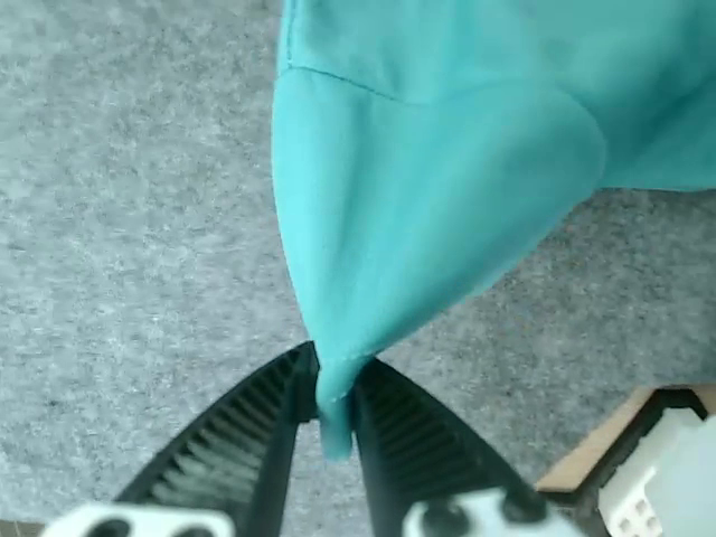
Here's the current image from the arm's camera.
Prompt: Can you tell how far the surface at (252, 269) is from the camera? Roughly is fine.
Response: 22 cm

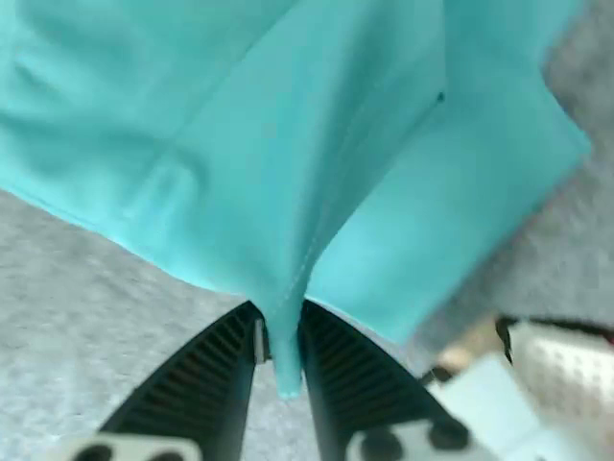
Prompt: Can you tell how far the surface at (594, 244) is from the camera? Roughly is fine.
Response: 21 cm

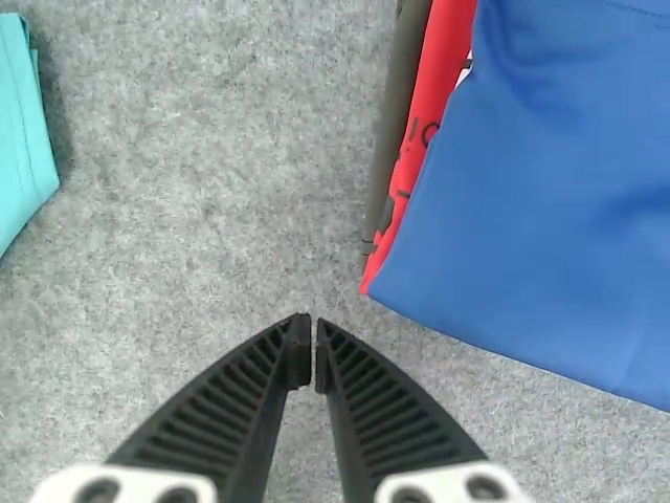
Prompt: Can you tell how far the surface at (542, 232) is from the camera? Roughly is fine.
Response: 19 cm

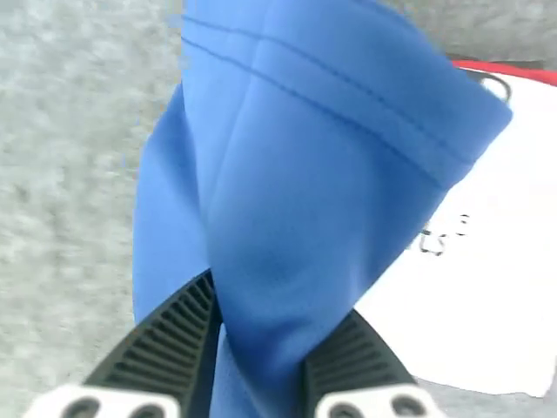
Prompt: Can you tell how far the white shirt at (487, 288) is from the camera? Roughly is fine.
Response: 21 cm

